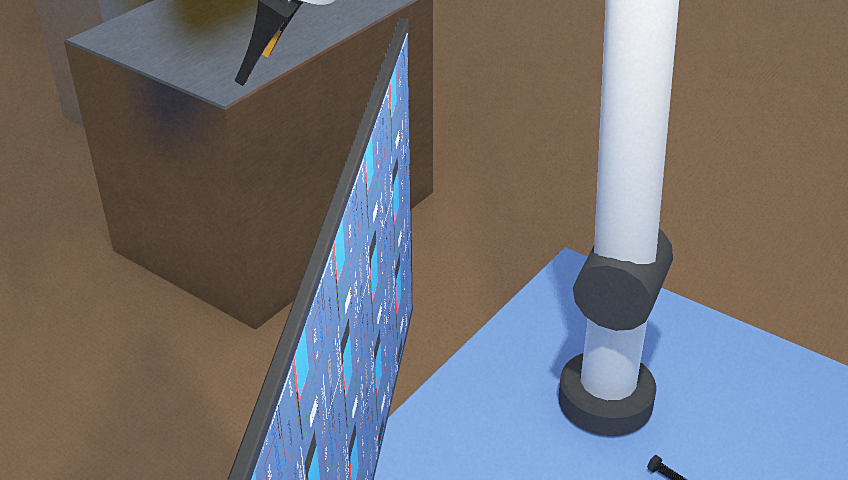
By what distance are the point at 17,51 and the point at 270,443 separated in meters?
3.023

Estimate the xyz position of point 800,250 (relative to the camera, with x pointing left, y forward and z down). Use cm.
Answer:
(-86.7, 240.3, 2.4)

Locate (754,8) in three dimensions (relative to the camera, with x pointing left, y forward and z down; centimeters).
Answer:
(-108.5, 342.5, -76.0)

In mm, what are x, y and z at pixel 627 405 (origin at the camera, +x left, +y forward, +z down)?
(-210, 1077, 171)

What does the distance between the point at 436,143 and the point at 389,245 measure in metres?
1.953

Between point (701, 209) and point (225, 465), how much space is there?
4.280ft

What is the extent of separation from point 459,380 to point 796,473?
0.361 m

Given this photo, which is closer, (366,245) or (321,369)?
(321,369)

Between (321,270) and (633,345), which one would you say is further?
(633,345)

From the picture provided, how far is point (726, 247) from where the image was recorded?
7.916 feet

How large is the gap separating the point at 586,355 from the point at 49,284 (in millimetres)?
1597

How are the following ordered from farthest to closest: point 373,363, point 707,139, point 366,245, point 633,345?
1. point 707,139
2. point 633,345
3. point 373,363
4. point 366,245

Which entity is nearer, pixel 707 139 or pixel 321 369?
pixel 321 369

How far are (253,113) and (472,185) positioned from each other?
819mm

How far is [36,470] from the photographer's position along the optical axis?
1.899 meters

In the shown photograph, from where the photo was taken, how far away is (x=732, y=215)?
251.2 cm

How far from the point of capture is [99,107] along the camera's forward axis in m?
2.128

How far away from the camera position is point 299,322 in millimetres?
554

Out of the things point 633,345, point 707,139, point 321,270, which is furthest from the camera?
point 707,139

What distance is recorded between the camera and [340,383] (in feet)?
2.229

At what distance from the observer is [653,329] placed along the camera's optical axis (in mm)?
1221

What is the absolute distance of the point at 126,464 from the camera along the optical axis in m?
1.909

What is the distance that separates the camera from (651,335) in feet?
3.978
